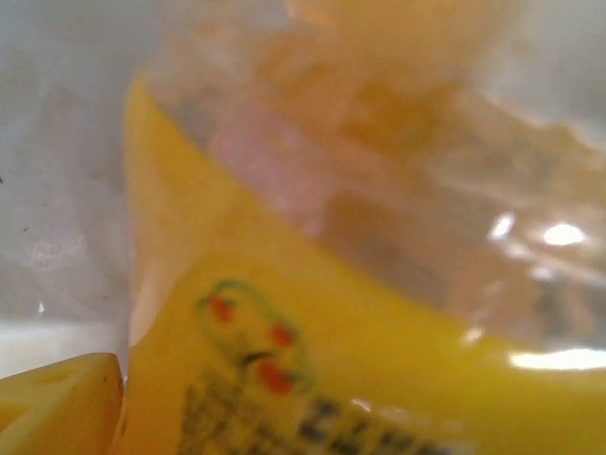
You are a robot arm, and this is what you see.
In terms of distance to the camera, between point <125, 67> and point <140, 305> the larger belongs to point <140, 305>.
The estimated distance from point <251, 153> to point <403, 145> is 2.8 cm.
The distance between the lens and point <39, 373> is 7.9 cm.
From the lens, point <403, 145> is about 8.6 cm away.
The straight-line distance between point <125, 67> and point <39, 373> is 5.5 cm.
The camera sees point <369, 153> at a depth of 8.7 cm.
